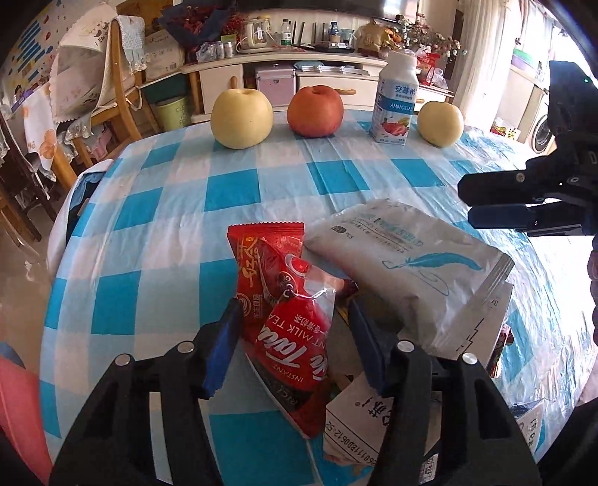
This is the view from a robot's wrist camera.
Compare the depth of the yogurt bottle at (x=396, y=101) and the spot at (x=331, y=56); which is closer to the camera? The yogurt bottle at (x=396, y=101), it seems.
How far from the camera would you say the spot at (x=100, y=223) is? 19.7 cm, roughly.
Point to a printed carton, then give the depth in centimeters. (x=378, y=423), 7.0 cm
Give the depth of the spot at (x=203, y=193) relative to the camera. Its depth is about 22.0 cm.
Point to the red apple. (x=316, y=110)
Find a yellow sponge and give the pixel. I can't tell, because I don't see any yellow sponge.
